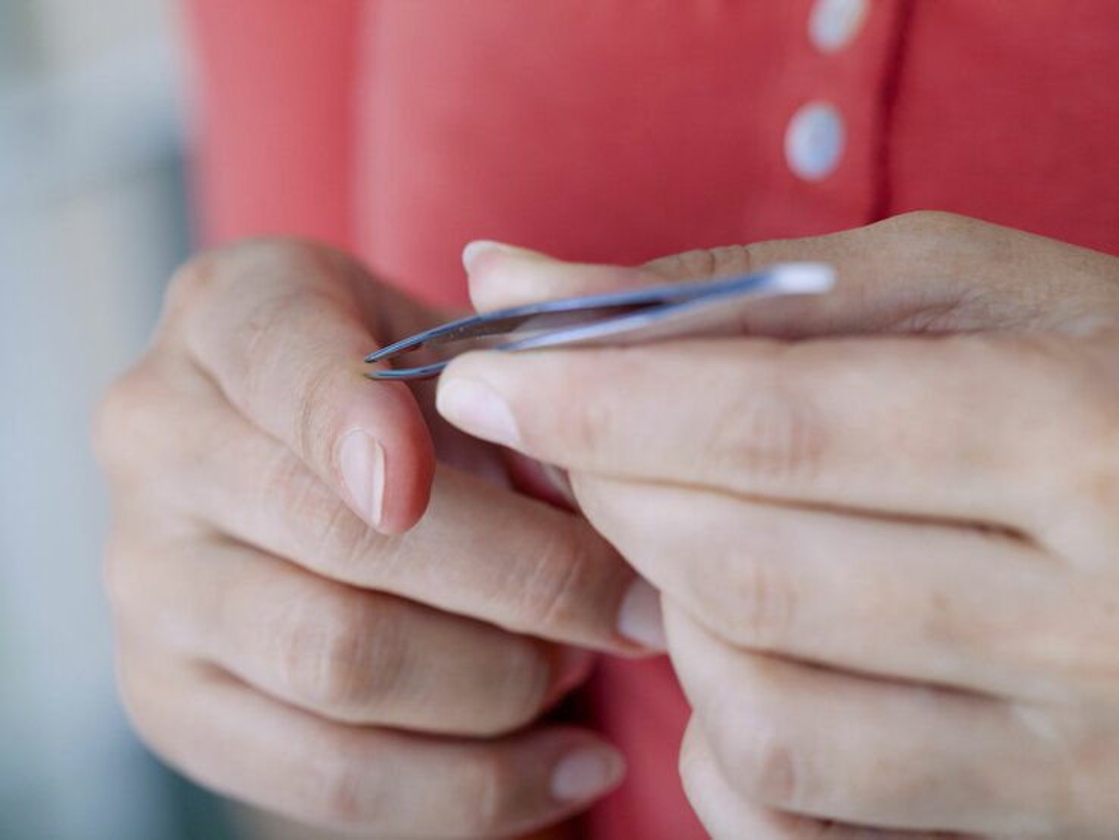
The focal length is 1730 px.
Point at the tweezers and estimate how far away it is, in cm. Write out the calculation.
Location: (607, 317)
Edge pixels: (366, 358), (834, 276)
Apparent size = sqrt((834 - 366)^2 + (358 - 276)^2) = 475 px
Actual size: about 6.3 cm
Depth = focal length * actual size / apparent size = 1730 * 6.3 / 475 = 22.9 cm
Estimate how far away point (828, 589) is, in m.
0.238
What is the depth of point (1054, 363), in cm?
22.7
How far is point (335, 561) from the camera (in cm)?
30.6
